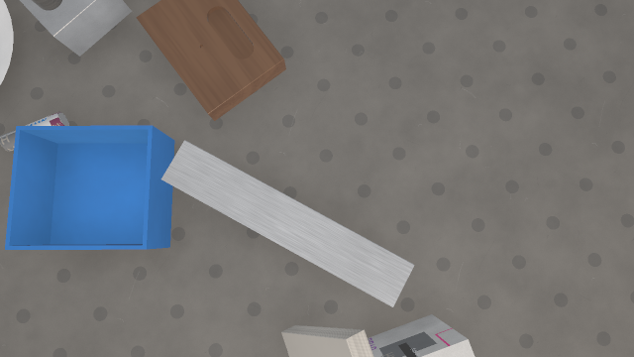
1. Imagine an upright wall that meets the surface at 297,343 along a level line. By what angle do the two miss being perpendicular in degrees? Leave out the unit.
63
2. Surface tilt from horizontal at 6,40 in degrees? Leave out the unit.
16
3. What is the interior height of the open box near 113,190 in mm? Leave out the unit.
59
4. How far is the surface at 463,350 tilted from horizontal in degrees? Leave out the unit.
0
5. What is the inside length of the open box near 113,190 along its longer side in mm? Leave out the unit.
119
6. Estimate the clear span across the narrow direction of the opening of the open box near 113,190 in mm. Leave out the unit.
106
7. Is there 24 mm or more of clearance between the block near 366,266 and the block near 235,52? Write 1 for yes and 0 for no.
1
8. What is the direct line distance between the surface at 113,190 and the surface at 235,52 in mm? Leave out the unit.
194
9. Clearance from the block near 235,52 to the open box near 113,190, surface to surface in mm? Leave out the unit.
46
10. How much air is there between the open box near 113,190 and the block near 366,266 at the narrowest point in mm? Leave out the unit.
36
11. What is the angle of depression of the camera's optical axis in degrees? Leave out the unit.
82
